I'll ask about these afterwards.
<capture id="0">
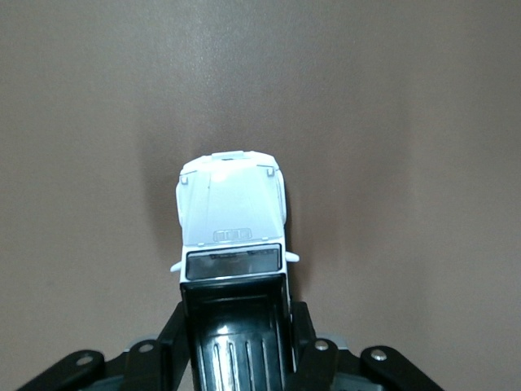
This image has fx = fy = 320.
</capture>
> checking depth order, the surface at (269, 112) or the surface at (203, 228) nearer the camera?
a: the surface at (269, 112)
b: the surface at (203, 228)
b
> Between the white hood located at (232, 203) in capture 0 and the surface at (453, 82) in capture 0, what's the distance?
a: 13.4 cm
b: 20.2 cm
a
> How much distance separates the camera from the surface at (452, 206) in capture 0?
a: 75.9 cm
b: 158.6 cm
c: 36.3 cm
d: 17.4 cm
d
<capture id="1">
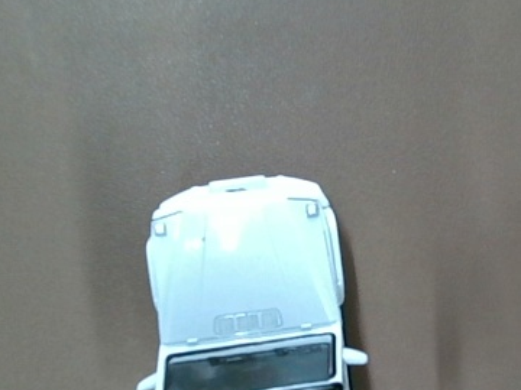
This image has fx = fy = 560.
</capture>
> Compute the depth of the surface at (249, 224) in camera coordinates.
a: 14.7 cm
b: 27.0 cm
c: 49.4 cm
a
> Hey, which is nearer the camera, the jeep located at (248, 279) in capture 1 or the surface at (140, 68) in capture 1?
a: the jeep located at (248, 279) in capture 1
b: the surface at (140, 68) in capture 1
a
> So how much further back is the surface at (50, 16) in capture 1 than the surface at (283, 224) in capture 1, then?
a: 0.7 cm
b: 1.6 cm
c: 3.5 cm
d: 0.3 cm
c
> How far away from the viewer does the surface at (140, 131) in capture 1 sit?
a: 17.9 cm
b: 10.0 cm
a
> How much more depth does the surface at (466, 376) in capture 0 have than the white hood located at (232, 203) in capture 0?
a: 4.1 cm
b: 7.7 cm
a
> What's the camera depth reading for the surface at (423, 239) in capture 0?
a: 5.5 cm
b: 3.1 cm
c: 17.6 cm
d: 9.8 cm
c
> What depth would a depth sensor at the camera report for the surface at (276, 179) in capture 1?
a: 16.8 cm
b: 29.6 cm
a
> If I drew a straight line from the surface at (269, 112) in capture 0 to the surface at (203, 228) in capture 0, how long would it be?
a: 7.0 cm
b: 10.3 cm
a
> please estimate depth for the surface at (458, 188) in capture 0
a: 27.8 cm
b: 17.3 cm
b
